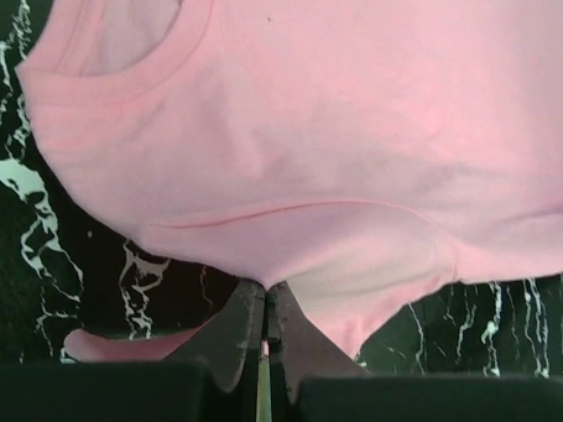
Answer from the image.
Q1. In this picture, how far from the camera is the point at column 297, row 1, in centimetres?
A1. 33.9

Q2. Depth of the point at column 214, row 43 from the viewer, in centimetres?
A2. 29.5

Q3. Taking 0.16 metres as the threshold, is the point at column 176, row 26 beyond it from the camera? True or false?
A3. True

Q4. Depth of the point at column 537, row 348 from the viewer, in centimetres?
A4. 41.6

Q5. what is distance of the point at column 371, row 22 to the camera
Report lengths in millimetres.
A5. 373

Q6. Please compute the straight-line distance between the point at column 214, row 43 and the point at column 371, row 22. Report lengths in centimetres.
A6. 14.1

